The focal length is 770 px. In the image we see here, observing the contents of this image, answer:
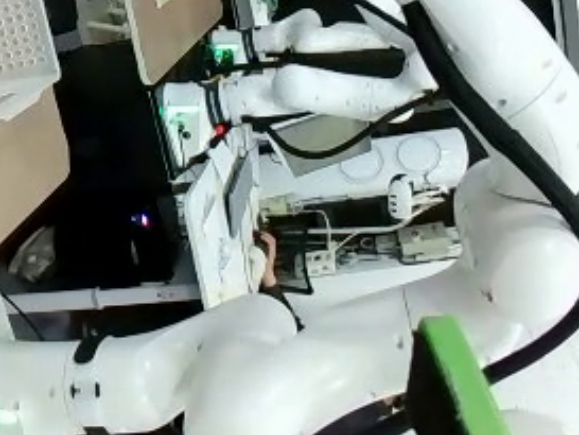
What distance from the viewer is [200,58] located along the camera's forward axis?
2379 millimetres

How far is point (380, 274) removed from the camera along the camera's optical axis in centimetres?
488.5

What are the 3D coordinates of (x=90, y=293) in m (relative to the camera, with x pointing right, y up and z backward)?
(-0.544, -0.217, -2.063)

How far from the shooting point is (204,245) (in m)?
2.01

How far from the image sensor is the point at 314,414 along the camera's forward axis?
0.73 meters

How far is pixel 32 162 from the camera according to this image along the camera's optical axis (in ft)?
2.71

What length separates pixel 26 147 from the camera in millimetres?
816

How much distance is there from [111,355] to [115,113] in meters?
1.21

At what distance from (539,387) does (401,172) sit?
1525mm

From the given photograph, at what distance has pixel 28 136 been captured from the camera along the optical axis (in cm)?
82.5

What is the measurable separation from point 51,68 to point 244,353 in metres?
0.35

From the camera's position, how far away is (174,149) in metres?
1.94

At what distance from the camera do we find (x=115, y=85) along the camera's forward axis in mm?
1968

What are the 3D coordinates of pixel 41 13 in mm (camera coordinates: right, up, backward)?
(-249, 204, -726)

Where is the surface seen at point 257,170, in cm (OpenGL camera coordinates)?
(-11.4, 16.8, -278.9)
